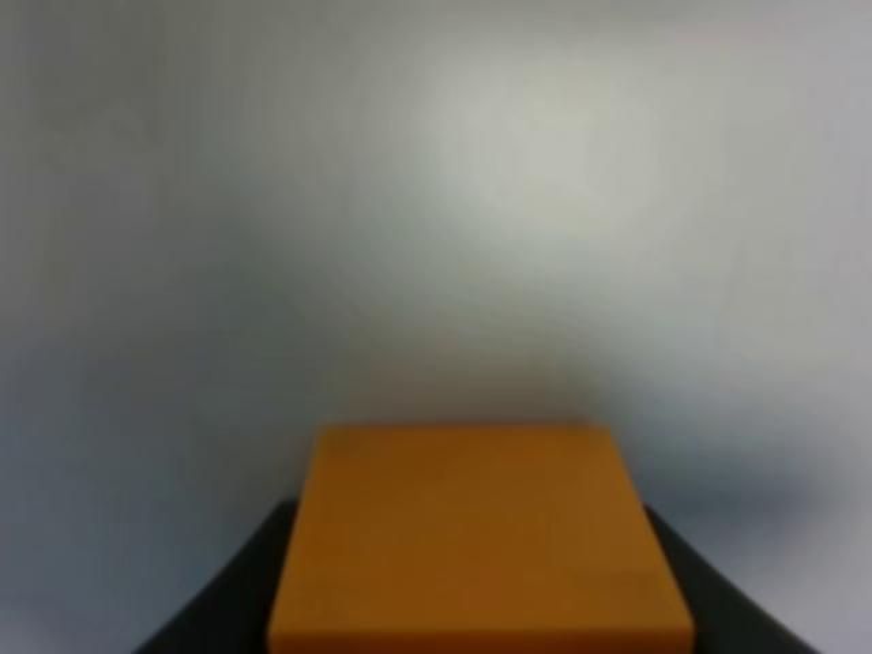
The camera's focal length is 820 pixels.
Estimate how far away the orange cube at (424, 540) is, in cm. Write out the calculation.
Real size ≈ 4.3 cm
Edges: (290, 540), (656, 540)
Size in pixels = 656 - 290 = 366 px
Depth = focal length * real size / size in pixels = 820 * 4.3 / 366 = 9.6 cm
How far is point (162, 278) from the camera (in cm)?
10.8
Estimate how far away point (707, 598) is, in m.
0.093
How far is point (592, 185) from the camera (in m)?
0.108
